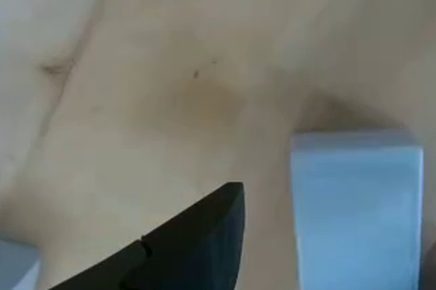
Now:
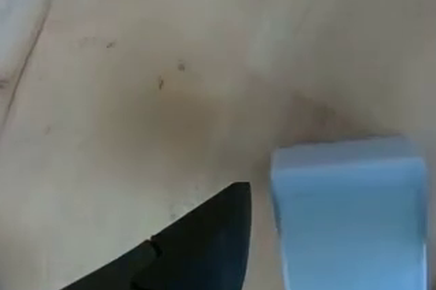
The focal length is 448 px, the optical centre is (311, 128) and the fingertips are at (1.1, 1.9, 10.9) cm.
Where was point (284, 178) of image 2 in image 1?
[300, 160]
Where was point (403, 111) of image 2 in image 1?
[404, 105]
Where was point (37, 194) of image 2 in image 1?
[81, 169]
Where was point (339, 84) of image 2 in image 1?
[351, 80]
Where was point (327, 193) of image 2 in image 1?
[338, 174]
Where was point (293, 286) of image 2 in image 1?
[304, 254]
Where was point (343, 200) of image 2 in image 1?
[351, 180]
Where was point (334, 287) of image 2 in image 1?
[340, 255]
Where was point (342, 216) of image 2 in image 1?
[349, 194]
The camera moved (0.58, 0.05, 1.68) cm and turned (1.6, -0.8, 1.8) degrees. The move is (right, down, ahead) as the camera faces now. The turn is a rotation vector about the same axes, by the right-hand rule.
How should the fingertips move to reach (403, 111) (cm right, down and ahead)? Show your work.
Match in image 1: (404, 105)
Lens distortion: small
Without the rotation = (404, 105) rotated by (-1.6, 0.8, -1.8) degrees = (410, 114)
Disparity in x = 410 - 403 = 7 px, too small to triangulate
Depth ≈ 11.4 cm
Right of the camera = (x - centre x) · depth / focal length = (403 - 311) · 11.4 / 448 = 2.3 cm
Down from the camera = (y - centre y) · depth / focal length = (111 - 128) · 11.4 / 448 = -0.4 cm
From the fingertips = (right, down, depth) - fingertips = (2.3, -0.4, 11.4) - (1.1, 1.9, 10.9) = (1.2, -2.3, 0.5) cm
Between the fingers? no
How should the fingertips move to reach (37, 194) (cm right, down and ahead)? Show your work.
Match in image 1: (81, 169)
Lens distortion: small
Without the rotation = (81, 169) rotated by (-1.6, 0.8, -1.8) degrees = (90, 188)
Disparity in x = 90 - 37 = 53 px
Pixels from centre = 90 - 311 = -221 px
Depth = (focal length · move right - pixels from centre · move ahead) / disparity = (448 · 0.58 - (-221) · 1.68) / 53 = (259.84 - (-371.28)) / 53 = 631.12 / 53 = 11.9 cm
Right of the camera = (x - centre x) · depth / focal length = (37 - 311) · 11.9 / 448 = -7.3 cm
Down from the camera = (y - centre y) · depth / focal length = (194 - 128) · 11.9 / 448 = 1.8 cm
From the fingertips = (right, down, depth) - fingertips = (-7.3, 1.8, 11.9) - (1.1, 1.9, 10.9) = (-8.4, -0.1, 1.0) cm
Between the fingers? no
